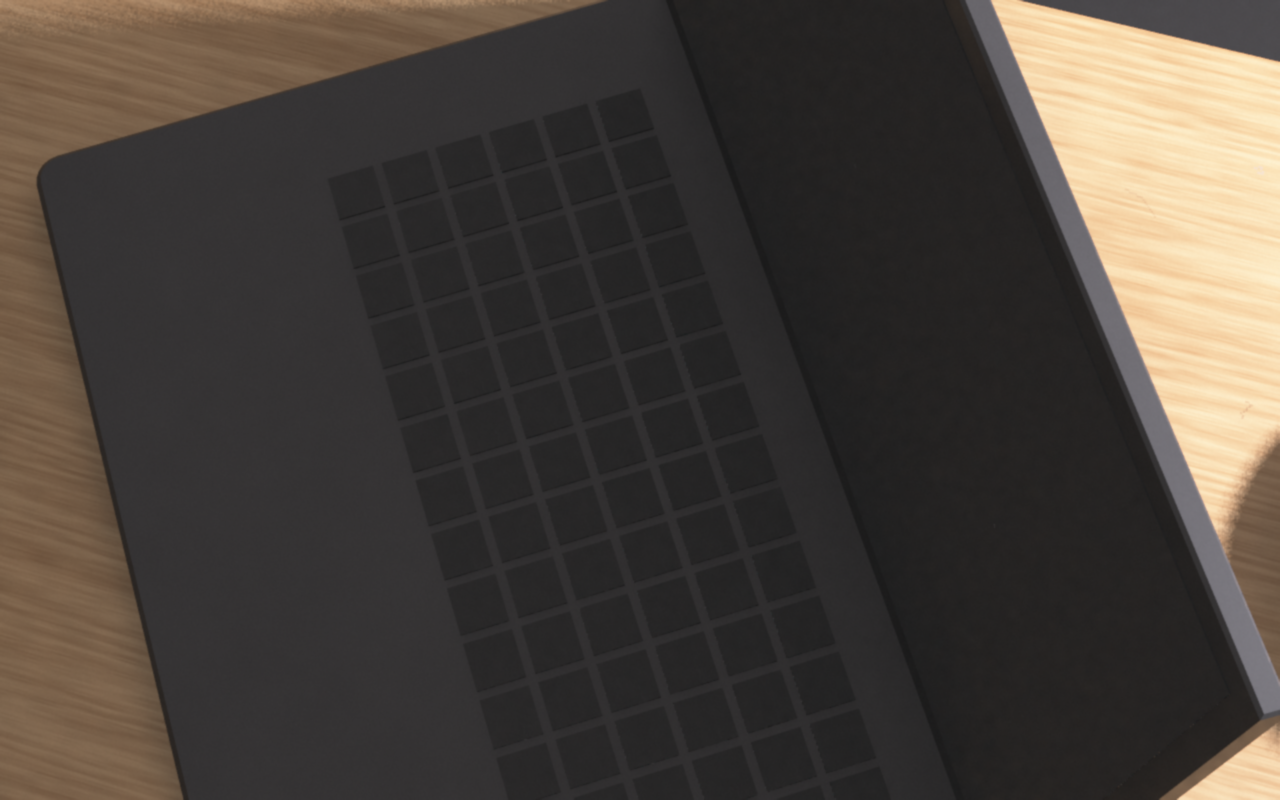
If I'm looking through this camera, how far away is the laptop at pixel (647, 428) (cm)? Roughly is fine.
77 cm
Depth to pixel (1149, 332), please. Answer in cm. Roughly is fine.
79 cm
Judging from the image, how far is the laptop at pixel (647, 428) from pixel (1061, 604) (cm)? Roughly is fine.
19 cm
